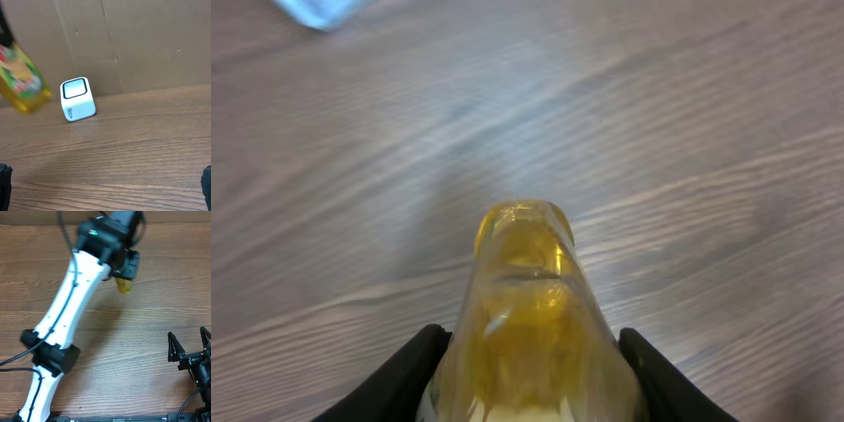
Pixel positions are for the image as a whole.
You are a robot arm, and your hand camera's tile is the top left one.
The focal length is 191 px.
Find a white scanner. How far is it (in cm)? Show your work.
Position in the image: (77, 100)
Edges: (61, 103), (92, 95)
Apparent span = √((92 - 61)² + (103 - 95)²) = 32 px
Real span ≈ 9.1 cm
Distance = focal length × real span / apparent span = 191 × 9.1 / 32 = 54.3 cm
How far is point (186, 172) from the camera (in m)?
0.31
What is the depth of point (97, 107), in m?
0.60
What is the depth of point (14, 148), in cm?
49.5
